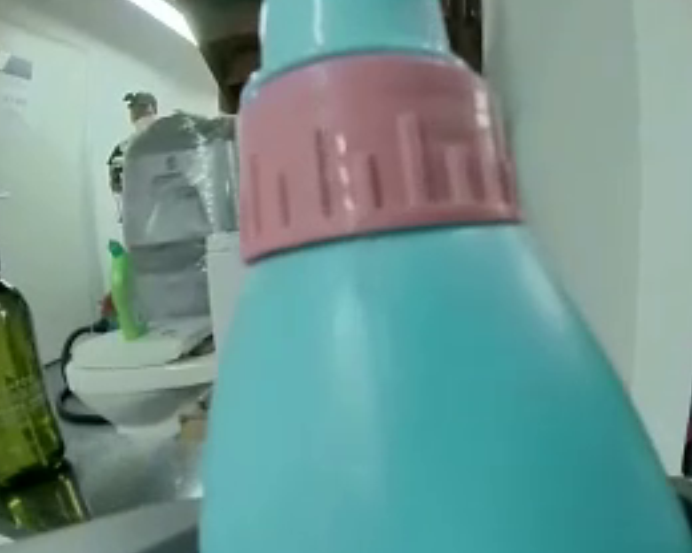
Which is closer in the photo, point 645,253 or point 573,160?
point 645,253

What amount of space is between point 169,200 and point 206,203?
0.125 meters

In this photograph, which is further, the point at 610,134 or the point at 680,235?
the point at 610,134

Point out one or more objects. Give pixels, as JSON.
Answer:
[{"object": "teal spray bottle", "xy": [445, 493]}]

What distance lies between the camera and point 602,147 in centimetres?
45.7

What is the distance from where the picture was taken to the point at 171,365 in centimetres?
95.1

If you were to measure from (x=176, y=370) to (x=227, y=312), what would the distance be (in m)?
0.182

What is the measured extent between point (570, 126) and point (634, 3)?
287mm

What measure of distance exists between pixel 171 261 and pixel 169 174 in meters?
0.280

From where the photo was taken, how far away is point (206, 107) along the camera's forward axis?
4.042 metres

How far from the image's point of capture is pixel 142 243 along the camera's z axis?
1.392m

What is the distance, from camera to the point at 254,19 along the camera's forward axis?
71.71 inches

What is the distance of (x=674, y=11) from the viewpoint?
0.309 meters

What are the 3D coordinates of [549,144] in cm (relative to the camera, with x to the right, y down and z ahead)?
(40.9, -28.8, 74.4)

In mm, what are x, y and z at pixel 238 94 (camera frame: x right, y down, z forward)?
(-636, -995, 2245)

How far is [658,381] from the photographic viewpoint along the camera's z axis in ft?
1.226

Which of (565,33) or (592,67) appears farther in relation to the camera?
(565,33)

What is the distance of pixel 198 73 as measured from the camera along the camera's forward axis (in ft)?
12.845
